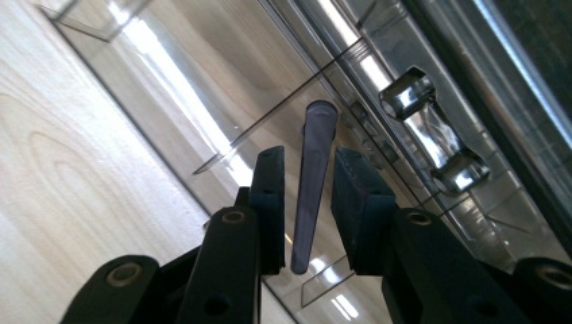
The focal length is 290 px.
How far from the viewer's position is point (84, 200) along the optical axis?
171 millimetres

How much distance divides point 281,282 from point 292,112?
0.331 ft

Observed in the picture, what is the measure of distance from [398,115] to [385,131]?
0.093 meters

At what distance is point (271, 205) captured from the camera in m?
0.074

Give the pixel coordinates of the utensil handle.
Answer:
[310, 182]

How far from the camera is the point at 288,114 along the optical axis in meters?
0.165

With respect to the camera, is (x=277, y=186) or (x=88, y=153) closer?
(x=277, y=186)

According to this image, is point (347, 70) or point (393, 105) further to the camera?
point (347, 70)

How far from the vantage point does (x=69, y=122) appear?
0.167m

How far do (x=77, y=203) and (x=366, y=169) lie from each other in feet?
0.559

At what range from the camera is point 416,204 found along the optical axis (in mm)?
170

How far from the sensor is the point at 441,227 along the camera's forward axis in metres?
0.066

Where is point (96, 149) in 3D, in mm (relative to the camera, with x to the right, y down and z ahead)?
(-109, -7, 168)

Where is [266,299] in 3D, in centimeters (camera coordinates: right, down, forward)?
(-1.1, 8.3, 17.6)

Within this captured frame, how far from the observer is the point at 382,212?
7.3 centimetres

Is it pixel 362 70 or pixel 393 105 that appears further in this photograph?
pixel 362 70

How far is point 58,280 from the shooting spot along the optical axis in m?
0.176

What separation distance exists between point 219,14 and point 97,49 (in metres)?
0.071
